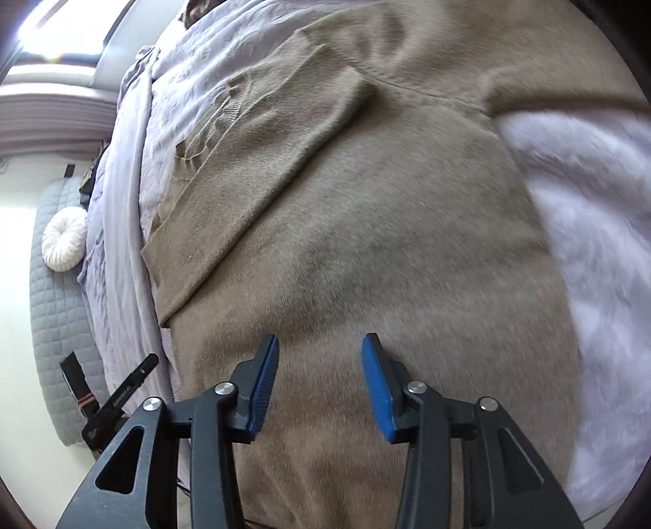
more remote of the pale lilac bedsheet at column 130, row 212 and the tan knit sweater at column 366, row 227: The pale lilac bedsheet
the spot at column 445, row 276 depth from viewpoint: 0.112 m
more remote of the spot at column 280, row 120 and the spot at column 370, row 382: The spot at column 280, row 120
